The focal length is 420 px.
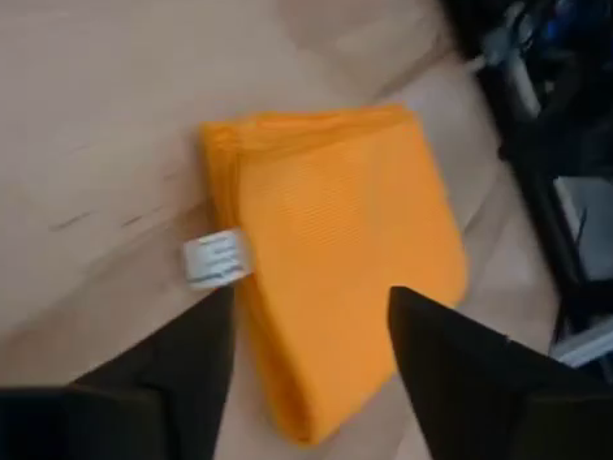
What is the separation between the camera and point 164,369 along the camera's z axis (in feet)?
0.197

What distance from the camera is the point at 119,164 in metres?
0.158

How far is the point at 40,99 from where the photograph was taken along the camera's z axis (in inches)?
5.56

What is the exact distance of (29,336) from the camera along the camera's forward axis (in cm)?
12.6

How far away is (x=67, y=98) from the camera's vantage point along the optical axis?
0.485ft

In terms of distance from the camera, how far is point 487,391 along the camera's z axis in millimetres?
67

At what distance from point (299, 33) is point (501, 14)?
27.9 cm

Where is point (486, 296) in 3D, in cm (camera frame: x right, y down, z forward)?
(16.2, 6.0, 39.1)

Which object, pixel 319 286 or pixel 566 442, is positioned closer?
pixel 566 442

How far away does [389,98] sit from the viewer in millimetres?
325

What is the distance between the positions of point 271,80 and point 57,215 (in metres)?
0.137

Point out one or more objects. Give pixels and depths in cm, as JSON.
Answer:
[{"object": "white tag", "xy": [215, 258], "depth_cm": 16.9}]

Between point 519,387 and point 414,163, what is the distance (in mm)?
244

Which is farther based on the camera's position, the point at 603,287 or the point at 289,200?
the point at 603,287

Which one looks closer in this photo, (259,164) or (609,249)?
(259,164)

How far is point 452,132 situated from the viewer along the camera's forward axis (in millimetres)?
400

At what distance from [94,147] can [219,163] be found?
5.1 cm

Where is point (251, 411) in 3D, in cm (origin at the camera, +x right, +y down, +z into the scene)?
(-2.4, 8.0, 18.3)
